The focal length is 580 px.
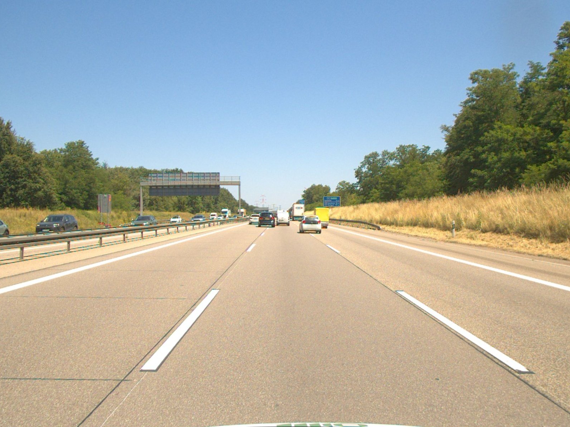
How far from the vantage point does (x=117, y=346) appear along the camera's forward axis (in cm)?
649

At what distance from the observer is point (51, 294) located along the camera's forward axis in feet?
34.6

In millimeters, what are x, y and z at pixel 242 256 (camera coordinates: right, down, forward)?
(-1482, 1438, 20321)

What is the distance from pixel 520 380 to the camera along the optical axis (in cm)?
530

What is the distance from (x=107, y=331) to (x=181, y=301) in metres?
2.59

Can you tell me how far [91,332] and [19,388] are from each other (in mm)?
2302

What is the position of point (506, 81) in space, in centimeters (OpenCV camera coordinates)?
(2534, -1442, 6547)

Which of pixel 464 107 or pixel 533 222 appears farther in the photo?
pixel 464 107

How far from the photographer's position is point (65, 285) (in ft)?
38.8

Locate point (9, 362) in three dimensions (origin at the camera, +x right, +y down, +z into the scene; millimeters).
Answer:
(-2737, 1412, 5762)

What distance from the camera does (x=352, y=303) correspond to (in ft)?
31.9

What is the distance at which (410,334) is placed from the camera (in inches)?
287

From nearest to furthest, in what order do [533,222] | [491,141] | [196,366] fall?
[196,366] → [533,222] → [491,141]

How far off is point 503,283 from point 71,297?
9.14m

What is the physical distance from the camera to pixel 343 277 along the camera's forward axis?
45.7 ft

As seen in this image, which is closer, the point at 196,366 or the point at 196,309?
the point at 196,366

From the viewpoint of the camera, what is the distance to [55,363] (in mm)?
5781

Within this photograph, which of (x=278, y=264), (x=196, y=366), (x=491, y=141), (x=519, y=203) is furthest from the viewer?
(x=491, y=141)

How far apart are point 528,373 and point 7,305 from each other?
7640 mm

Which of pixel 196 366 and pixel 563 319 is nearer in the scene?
pixel 196 366

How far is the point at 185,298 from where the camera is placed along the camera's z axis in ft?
33.2

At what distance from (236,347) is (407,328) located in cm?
247

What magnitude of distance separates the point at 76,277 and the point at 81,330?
6308mm
